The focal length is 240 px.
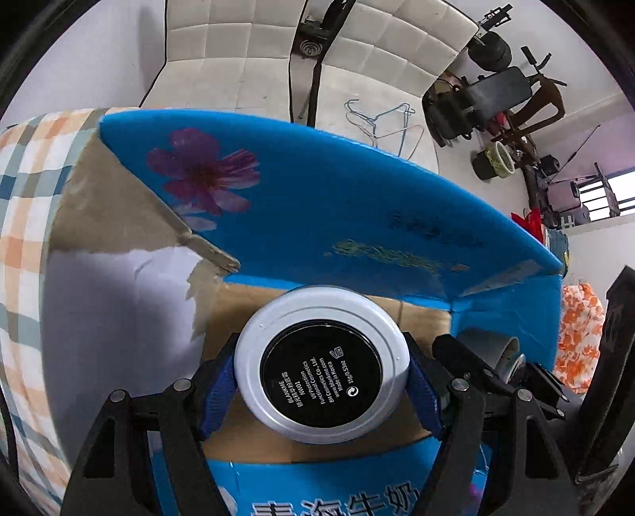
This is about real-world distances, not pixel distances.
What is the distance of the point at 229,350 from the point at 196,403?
1.31 inches

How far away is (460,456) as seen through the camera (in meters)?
0.04

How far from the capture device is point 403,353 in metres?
0.09

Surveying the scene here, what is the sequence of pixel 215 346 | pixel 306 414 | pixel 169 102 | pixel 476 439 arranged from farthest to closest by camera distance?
1. pixel 169 102
2. pixel 215 346
3. pixel 306 414
4. pixel 476 439

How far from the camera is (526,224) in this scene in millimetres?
1175

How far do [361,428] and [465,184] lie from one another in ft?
5.47

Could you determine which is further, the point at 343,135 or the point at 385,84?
the point at 385,84

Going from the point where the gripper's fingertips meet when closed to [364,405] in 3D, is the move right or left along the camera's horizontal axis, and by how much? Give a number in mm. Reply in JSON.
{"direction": "right", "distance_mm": 19}

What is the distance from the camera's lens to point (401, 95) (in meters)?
0.66

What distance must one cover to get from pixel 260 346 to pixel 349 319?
0.04 metres

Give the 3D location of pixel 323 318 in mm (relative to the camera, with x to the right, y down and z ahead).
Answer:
(2, 19, 93)

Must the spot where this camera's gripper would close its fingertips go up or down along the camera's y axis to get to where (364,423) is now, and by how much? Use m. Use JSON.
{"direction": "down", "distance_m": 0.030}

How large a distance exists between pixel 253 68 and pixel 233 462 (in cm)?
83.8

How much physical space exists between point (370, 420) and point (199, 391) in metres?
0.07

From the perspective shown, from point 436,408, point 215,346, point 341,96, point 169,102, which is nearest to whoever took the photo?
point 436,408

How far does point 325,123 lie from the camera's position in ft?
1.78

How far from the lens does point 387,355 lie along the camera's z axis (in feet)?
0.30

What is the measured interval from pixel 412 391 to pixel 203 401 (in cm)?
8.1

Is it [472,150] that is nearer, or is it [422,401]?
[422,401]

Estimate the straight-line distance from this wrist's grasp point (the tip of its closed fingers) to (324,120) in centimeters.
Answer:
58.7

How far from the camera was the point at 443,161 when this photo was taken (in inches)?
50.05

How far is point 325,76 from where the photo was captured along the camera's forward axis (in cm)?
56.9

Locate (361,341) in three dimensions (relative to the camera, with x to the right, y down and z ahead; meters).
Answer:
(0.016, 0.028, 0.092)

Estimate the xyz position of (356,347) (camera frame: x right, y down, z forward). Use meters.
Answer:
(0.015, 0.031, 0.091)

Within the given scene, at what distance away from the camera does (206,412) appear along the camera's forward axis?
0.06 metres

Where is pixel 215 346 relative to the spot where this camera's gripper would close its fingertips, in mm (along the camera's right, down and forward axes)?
(-72, 18, 21)

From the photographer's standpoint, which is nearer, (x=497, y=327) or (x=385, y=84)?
(x=497, y=327)
